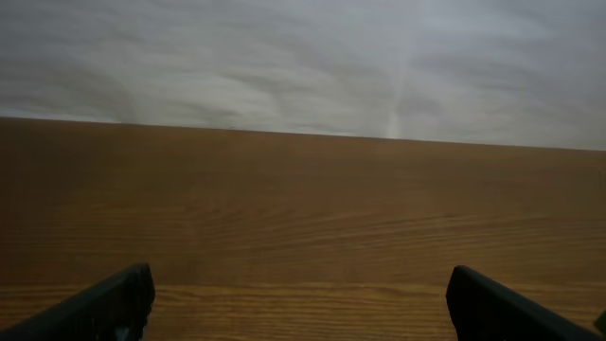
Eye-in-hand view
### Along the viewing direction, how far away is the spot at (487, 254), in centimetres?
about 36.9cm

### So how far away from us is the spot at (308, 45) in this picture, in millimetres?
about 564mm

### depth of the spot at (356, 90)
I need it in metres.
about 0.611m

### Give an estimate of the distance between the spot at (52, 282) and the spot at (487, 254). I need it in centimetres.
about 46.9cm

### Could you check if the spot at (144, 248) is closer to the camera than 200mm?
no

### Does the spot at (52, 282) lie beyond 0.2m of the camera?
yes

